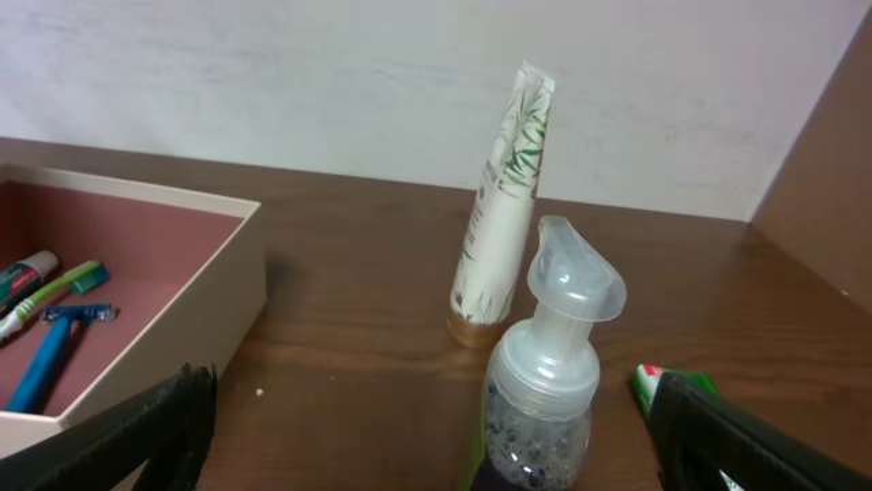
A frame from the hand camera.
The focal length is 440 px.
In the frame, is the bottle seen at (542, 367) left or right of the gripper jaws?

Right.

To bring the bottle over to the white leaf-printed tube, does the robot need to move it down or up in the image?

Up.

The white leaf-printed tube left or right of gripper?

Right.

